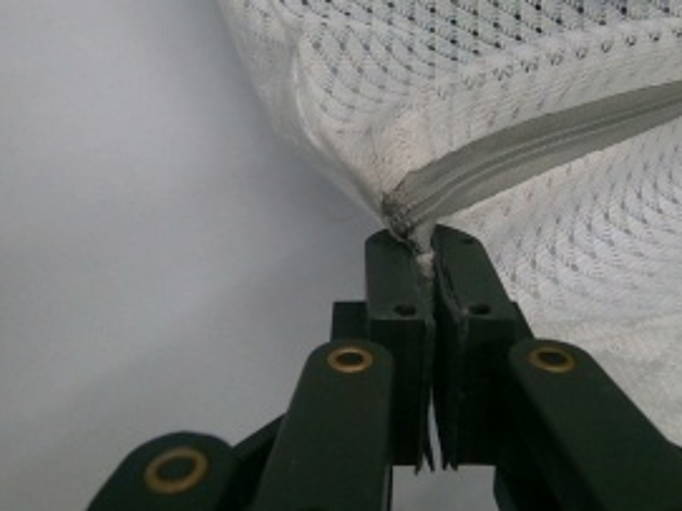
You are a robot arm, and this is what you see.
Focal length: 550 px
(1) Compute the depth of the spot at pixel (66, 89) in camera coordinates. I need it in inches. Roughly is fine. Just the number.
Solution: 6
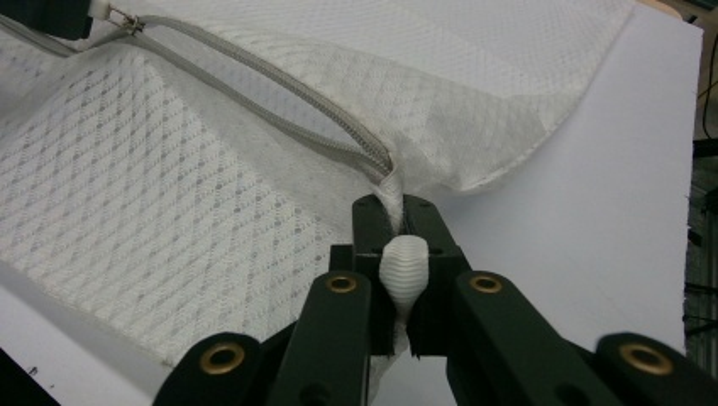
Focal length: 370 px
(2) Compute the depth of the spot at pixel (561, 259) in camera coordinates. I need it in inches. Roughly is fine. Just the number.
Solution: 7
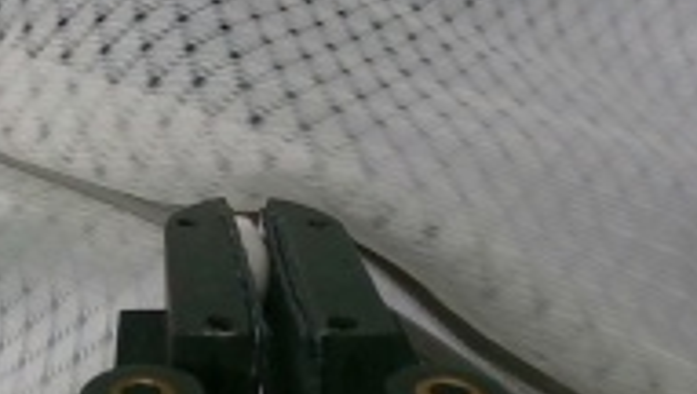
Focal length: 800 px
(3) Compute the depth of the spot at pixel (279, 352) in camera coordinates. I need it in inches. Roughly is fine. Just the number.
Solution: 3
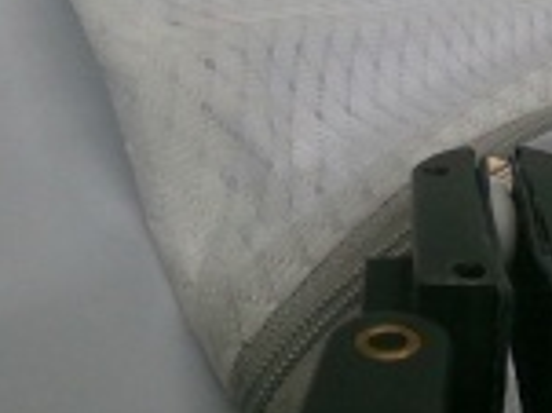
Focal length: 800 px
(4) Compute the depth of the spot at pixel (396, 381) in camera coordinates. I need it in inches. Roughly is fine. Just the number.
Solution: 3
